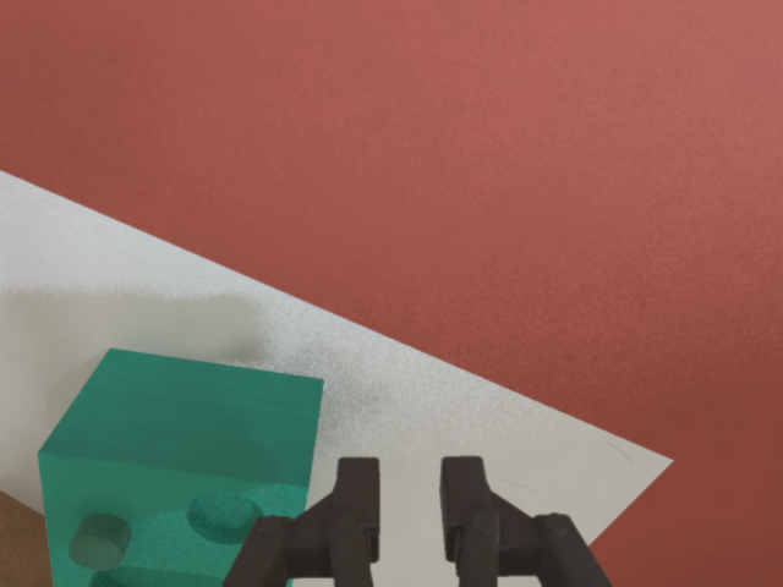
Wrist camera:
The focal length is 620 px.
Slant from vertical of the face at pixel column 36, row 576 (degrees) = 0
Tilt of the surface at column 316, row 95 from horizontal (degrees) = 0
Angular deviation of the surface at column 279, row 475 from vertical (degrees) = 0
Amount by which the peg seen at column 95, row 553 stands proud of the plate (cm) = 1
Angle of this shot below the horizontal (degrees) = 61
